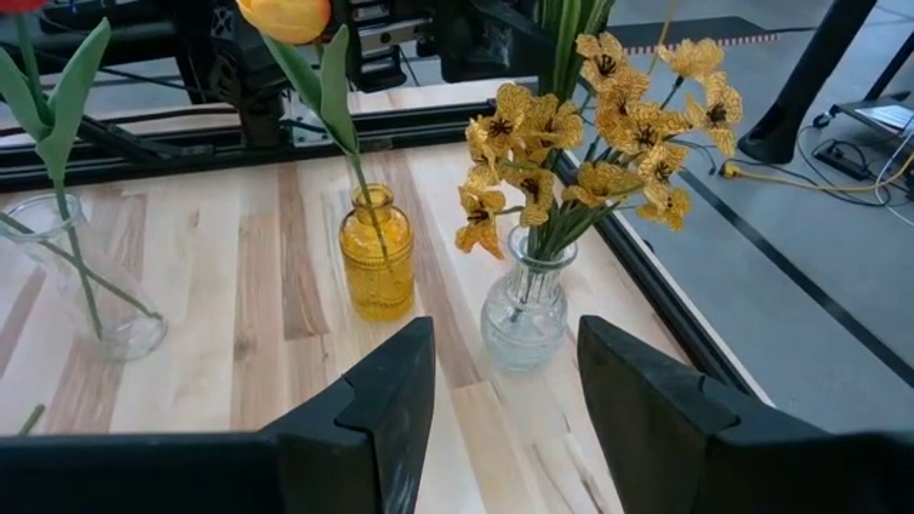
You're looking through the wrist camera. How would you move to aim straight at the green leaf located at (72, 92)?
left: 0.236 m / up: 0.054 m

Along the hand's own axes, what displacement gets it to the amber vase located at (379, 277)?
left: 0.084 m / down: 0.100 m / forward: 0.275 m

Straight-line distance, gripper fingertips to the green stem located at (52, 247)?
0.367 m

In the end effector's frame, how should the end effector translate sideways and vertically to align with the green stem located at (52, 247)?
left: 0.300 m / down: 0.049 m

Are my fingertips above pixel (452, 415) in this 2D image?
yes

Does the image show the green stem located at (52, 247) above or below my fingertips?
above

